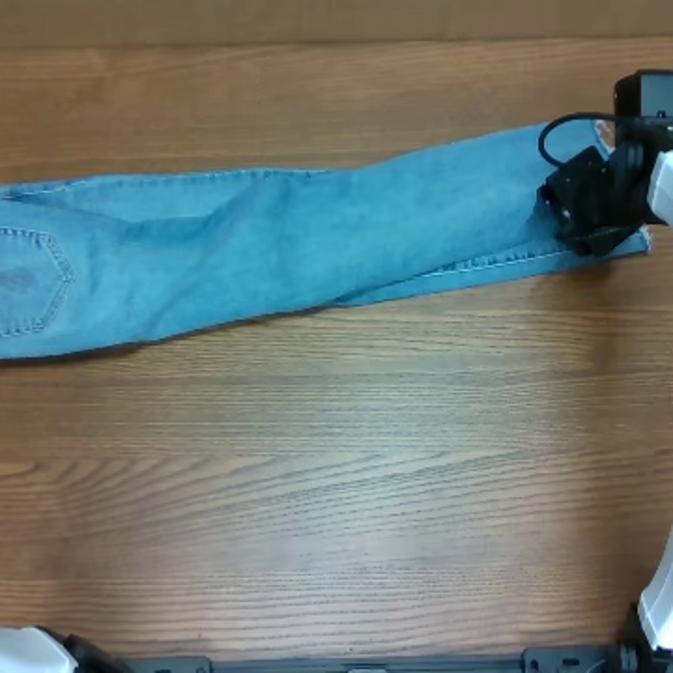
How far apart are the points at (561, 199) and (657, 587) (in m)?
0.400
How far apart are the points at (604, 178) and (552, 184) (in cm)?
5.6
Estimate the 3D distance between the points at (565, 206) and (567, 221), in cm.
1.9
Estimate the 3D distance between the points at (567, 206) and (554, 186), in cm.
2.5
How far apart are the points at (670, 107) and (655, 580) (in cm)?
41.9
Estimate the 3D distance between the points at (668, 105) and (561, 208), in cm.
15.2
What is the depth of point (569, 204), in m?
0.887
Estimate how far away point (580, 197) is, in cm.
87.5
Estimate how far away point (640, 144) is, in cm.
73.2
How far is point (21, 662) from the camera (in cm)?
60.7
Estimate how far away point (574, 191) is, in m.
0.889
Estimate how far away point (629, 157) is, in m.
0.729
